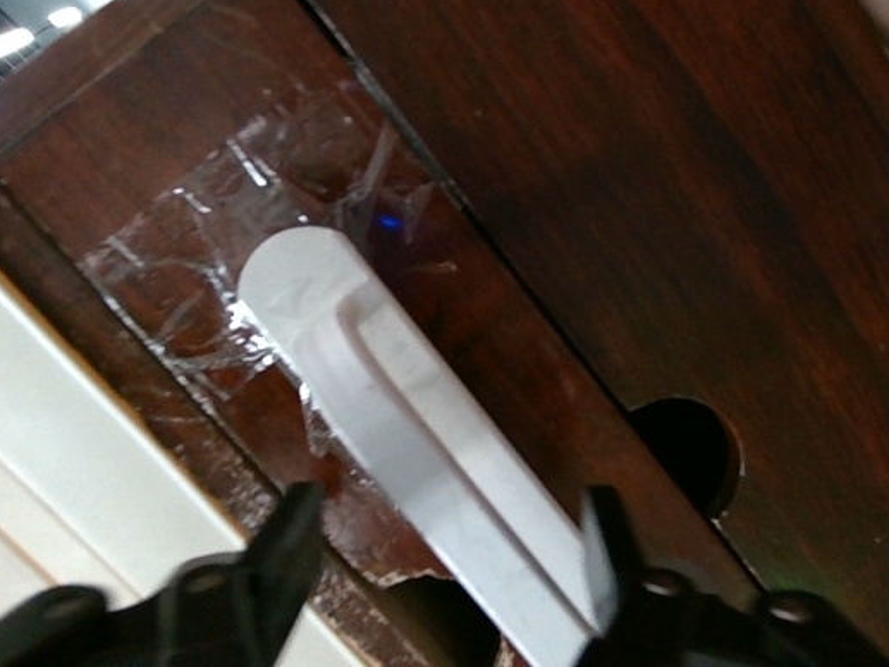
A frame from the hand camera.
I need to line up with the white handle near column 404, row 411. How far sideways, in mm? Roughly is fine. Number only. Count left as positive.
+8
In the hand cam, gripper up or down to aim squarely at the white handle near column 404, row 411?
up
